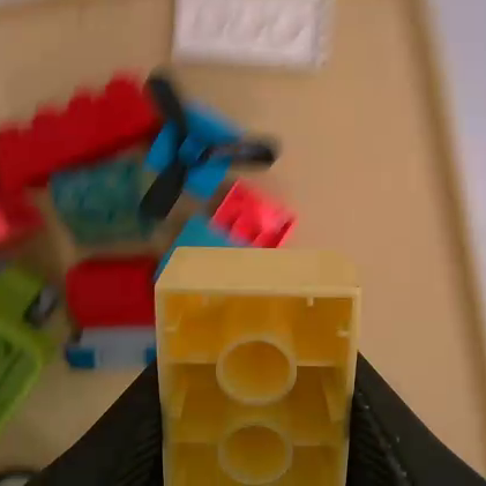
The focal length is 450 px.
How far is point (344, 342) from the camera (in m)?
0.077
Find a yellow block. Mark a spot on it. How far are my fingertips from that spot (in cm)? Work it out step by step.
Where the fingertips would meet: pixel (255, 376), depth ≈ 9.5 cm
Yellow block: pixel (261, 269), depth ≈ 8.3 cm
Ahead = object depth - fingertip depth = 8.3 - 9.5 = -1.2 cm
Right of the fingertips ≈ 0.1 cm
Down from the fingertips ≈ -2.4 cm
Distance = sqrt(ahead^2 + right^2 + down^2) = sqrt((-1.2)^2 + 0.1^2 + (-2.4)^2) = 2.7 cm
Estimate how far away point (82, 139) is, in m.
0.173
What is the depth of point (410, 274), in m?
0.213
